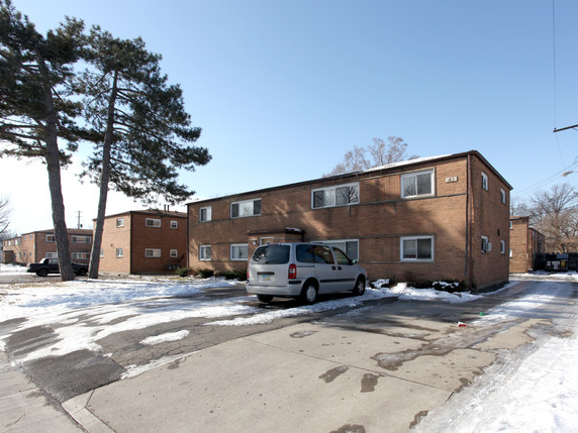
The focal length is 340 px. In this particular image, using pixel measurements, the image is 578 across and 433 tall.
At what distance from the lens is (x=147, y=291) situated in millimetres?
13621

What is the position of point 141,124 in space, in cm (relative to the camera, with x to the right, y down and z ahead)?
(-849, -531, 1987)

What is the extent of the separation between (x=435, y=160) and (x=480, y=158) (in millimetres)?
1918

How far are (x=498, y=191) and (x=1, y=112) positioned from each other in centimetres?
2470

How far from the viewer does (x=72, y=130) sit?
19754 mm

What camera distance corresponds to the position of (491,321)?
7.60 meters

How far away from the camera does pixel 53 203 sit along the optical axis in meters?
18.7

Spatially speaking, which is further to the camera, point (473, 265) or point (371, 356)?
point (473, 265)

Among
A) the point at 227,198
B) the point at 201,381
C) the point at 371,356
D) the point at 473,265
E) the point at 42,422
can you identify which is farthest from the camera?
the point at 227,198

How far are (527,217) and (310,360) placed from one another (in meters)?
32.2

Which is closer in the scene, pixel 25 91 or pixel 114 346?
pixel 114 346

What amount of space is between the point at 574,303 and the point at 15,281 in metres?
30.0

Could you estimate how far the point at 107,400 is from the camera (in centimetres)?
372

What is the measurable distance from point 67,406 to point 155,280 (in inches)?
758

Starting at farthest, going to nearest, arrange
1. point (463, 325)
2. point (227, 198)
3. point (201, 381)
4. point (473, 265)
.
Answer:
1. point (227, 198)
2. point (473, 265)
3. point (463, 325)
4. point (201, 381)

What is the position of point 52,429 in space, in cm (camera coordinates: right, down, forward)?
(-218, 196, 317)

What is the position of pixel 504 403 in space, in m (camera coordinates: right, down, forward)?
(2.13, 1.85, 3.36)

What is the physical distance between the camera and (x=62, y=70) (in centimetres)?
1776

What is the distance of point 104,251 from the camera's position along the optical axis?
118ft

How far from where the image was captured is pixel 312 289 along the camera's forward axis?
31.4 feet

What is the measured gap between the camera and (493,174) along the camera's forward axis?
1660cm

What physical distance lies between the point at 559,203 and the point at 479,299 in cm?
5185

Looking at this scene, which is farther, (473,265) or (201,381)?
(473,265)
